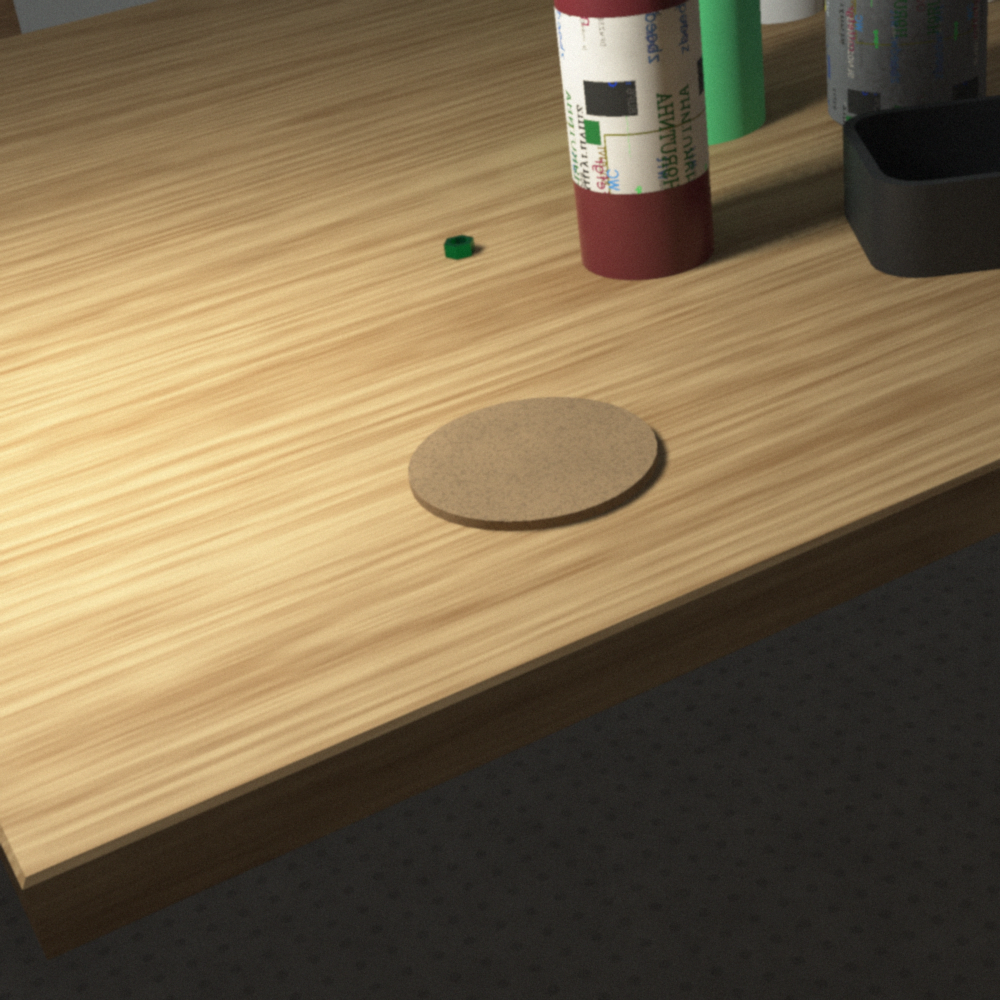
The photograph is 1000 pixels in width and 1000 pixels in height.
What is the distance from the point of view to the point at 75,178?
0.972 metres

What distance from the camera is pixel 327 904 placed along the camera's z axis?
181.6cm

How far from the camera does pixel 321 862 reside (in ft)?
6.146

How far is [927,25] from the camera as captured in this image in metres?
0.829

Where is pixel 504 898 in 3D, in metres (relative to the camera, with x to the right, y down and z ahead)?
(0.005, 0.413, 1.791)

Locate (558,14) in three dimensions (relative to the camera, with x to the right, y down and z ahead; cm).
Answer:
(2.4, -20.1, 71.6)

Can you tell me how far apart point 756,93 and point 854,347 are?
0.267 metres

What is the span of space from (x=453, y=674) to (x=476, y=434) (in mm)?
144

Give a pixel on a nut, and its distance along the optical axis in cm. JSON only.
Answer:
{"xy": [459, 247], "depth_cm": 79.6}

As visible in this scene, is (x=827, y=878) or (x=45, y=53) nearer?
(x=45, y=53)

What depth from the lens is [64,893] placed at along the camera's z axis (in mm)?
470

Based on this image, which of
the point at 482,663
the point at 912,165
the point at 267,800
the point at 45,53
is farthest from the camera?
the point at 45,53

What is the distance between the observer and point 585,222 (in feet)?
2.484

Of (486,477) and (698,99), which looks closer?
(486,477)

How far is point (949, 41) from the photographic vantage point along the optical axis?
32.87 inches

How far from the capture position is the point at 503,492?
602 millimetres

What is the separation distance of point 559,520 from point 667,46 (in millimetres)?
232

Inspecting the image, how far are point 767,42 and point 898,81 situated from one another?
0.204 metres
